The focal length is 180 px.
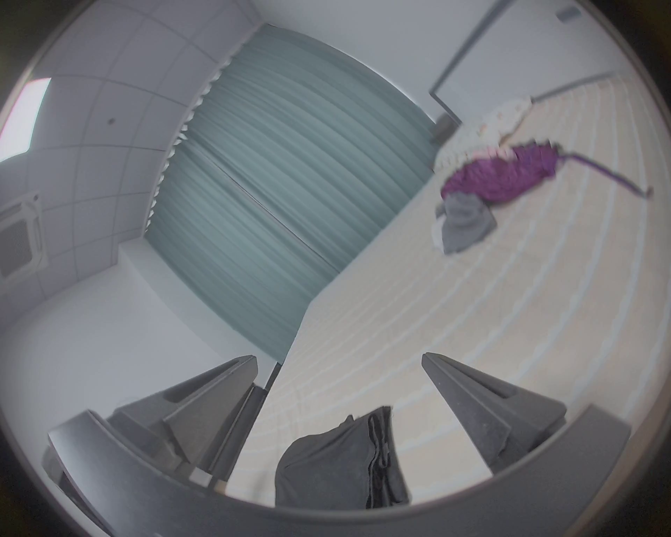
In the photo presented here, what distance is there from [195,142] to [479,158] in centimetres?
253.9

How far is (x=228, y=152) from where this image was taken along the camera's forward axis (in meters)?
1.505

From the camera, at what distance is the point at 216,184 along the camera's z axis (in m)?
1.635

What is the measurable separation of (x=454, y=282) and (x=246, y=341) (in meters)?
2.617

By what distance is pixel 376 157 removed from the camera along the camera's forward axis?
1443 millimetres

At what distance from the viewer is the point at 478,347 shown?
0.741 ft

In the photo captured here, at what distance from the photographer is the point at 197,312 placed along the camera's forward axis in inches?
79.47

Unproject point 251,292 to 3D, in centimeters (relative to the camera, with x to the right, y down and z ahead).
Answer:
(-101.0, 29.1, 206.8)

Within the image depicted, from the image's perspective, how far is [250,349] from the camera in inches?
87.50

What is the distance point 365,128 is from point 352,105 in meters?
0.254

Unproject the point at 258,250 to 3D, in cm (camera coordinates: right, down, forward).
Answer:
(-82.7, -19.4, 186.7)

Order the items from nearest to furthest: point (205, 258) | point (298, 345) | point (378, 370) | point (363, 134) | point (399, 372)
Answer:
point (399, 372) → point (378, 370) → point (298, 345) → point (363, 134) → point (205, 258)

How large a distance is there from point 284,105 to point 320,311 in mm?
1857

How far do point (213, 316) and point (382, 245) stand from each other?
2.363m

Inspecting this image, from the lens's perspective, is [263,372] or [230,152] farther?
[263,372]

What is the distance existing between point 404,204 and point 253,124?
1667mm

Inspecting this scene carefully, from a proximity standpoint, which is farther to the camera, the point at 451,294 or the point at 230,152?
the point at 230,152

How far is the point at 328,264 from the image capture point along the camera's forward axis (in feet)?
6.010

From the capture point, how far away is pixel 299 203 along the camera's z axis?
64.89 inches

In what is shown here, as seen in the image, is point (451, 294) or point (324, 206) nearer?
point (451, 294)

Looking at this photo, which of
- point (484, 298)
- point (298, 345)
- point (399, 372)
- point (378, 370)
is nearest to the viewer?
point (484, 298)

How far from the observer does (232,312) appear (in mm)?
2196

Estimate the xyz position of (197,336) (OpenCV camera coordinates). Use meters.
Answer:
(-1.702, 0.834, 1.820)
